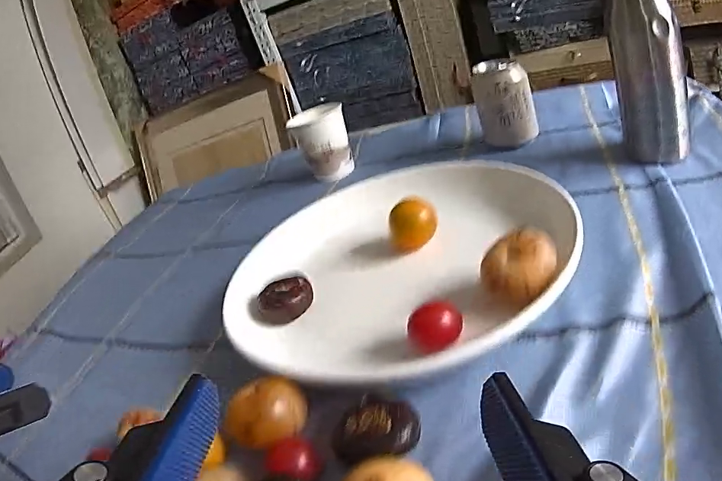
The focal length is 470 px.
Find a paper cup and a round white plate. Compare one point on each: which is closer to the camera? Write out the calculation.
Paper cup: pixel (321, 141), depth ≈ 55.9 cm
Round white plate: pixel (547, 198), depth ≈ 32.1 cm
Depths: 32.1 < 55.9
Answer: round white plate
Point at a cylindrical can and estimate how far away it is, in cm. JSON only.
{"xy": [505, 103], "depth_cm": 46.1}
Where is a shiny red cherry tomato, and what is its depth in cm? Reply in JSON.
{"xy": [434, 325], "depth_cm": 24.8}
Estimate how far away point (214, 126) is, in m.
1.481
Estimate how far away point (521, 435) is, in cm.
8.8
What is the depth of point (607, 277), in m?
0.271
